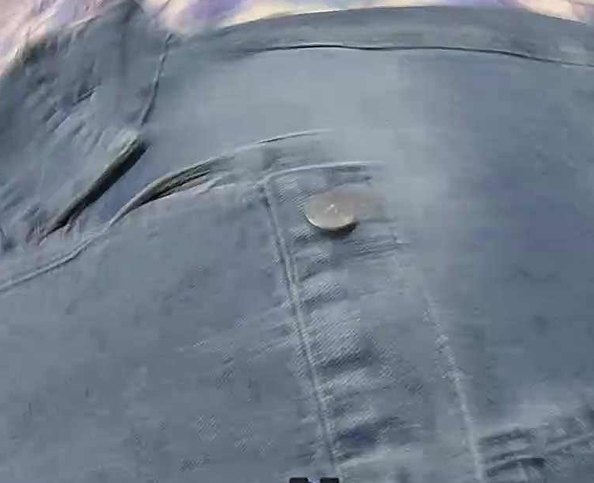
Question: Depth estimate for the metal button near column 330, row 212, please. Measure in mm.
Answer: 145 mm

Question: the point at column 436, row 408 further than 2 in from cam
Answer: Yep

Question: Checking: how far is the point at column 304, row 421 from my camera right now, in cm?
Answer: 11.0 cm

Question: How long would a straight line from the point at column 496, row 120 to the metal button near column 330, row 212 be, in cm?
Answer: 6.6 cm

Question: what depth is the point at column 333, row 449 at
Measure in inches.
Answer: 4.1 in

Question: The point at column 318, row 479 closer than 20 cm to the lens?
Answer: Yep

